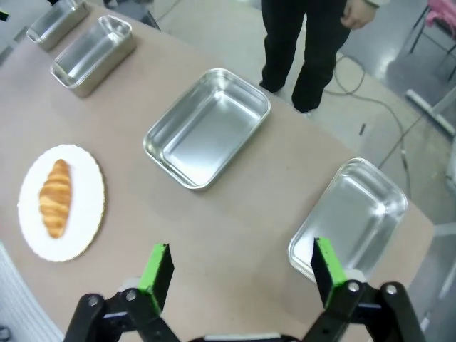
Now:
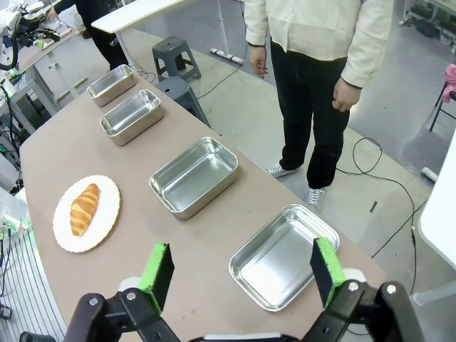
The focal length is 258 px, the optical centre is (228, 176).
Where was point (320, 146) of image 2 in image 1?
[314, 67]
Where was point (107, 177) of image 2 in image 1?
[75, 145]
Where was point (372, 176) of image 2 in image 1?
[357, 97]
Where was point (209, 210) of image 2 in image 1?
[233, 173]
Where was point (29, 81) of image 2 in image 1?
out of view
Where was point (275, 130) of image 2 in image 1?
[247, 49]
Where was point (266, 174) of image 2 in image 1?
[299, 115]
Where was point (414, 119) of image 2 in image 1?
[394, 39]
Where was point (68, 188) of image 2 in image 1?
[26, 170]
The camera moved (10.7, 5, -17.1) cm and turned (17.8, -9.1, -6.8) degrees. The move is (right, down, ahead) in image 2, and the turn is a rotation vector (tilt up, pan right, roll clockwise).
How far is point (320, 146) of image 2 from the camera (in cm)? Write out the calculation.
In image 1: (314, 67)
Lens distortion: too large to triangulate
Depth by eye ~ 115.0 cm
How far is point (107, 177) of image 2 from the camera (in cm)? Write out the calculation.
In image 1: (75, 145)
Lens distortion: too large to triangulate
Depth by eye ~ 66.3 cm
